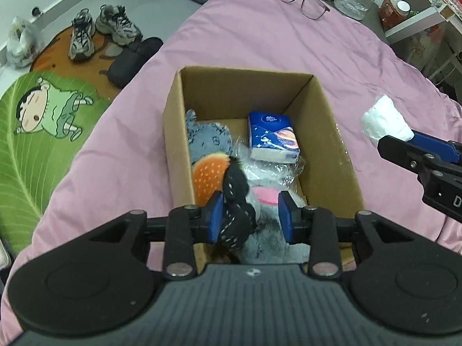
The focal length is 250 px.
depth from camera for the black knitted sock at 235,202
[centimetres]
15.0 centimetres

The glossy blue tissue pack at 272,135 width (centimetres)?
5.3 centimetres

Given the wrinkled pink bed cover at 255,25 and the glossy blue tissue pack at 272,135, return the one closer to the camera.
the glossy blue tissue pack

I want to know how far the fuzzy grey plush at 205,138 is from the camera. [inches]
10.4 inches

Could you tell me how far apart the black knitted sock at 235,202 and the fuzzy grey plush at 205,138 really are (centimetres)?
12.7 centimetres

